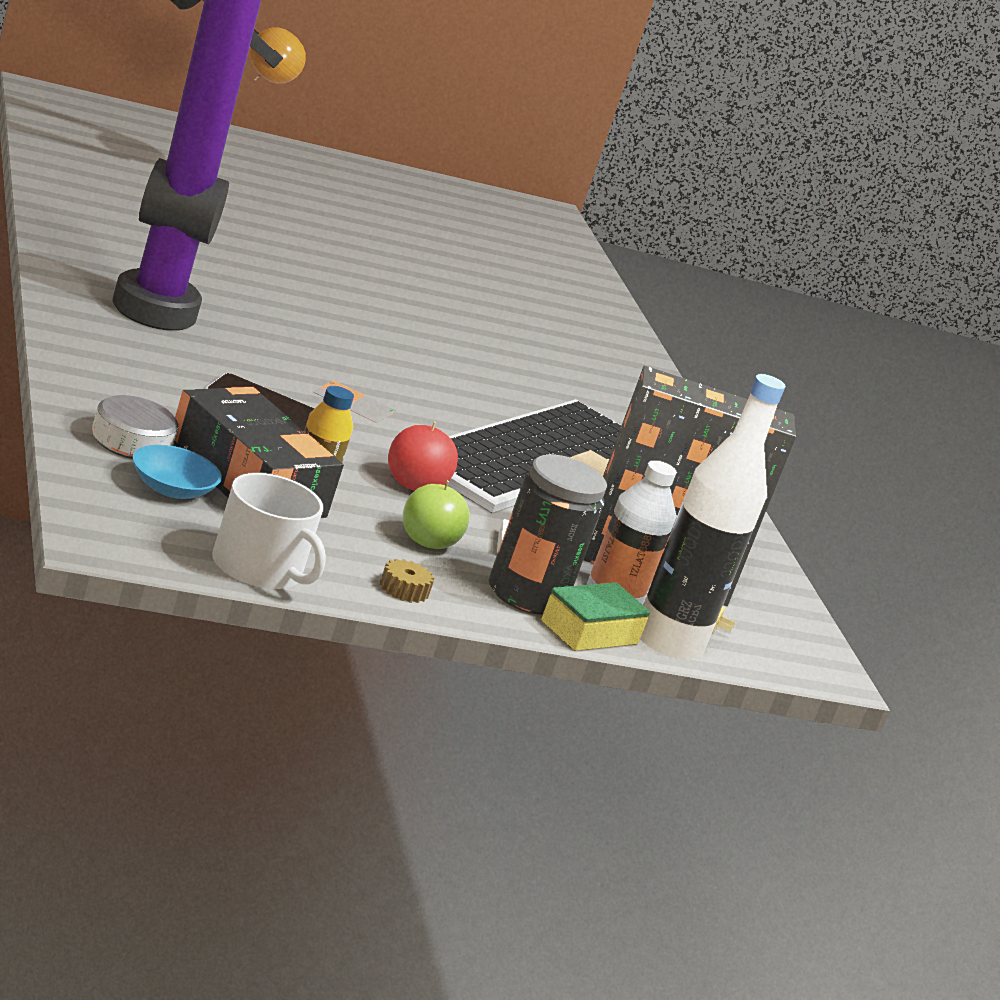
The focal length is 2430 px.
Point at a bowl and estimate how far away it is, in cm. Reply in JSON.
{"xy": [176, 471], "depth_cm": 248.1}
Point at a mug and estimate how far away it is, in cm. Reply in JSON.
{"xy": [269, 532], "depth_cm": 230.5}
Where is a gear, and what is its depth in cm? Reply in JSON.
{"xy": [406, 580], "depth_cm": 239.2}
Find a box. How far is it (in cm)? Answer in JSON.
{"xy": [253, 440], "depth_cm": 246.5}
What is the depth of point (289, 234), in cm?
322.2
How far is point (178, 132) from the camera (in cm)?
271.7
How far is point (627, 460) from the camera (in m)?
2.558
